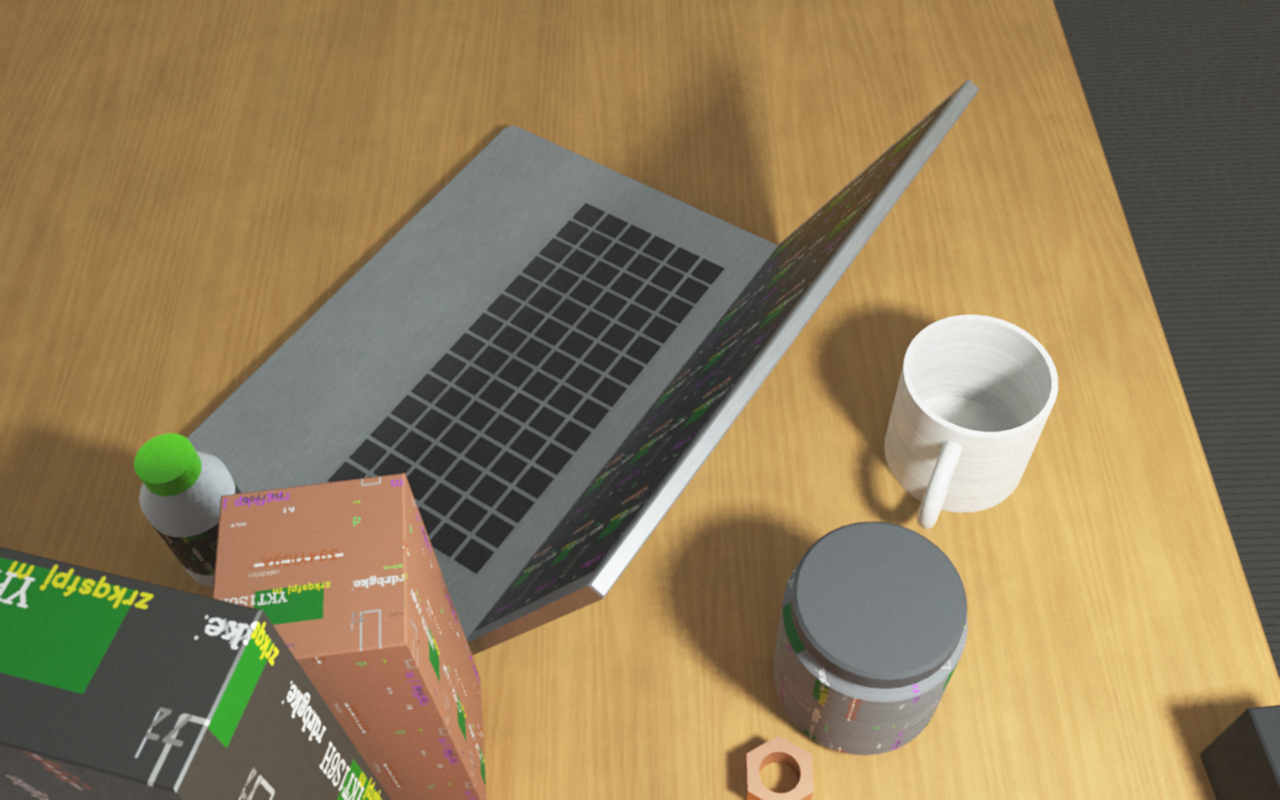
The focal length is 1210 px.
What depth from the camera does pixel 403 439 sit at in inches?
28.41

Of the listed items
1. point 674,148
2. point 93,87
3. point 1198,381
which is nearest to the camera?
point 674,148

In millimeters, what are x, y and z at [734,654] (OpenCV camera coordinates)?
(51, 137, 651)

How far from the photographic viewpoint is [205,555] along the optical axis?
2.143 ft

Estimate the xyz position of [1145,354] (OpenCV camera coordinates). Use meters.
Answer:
(0.316, -0.028, 0.755)

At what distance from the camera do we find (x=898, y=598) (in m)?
0.558

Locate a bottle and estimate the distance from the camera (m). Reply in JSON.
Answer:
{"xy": [184, 499], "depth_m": 0.621}

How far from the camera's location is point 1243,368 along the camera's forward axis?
1.865 m

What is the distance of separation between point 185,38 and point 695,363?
0.546 m

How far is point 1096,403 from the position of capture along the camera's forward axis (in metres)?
0.736

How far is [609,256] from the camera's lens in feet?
2.622

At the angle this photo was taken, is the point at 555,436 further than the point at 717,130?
No

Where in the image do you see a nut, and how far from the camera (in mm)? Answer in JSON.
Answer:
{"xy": [783, 756], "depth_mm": 608}

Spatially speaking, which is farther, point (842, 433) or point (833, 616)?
point (842, 433)

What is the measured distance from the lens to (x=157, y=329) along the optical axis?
0.793 meters

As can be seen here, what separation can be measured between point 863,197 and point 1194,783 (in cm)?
33.7

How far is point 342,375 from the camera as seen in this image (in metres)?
0.752

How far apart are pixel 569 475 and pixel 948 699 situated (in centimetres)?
24.3

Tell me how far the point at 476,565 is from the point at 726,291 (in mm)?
244
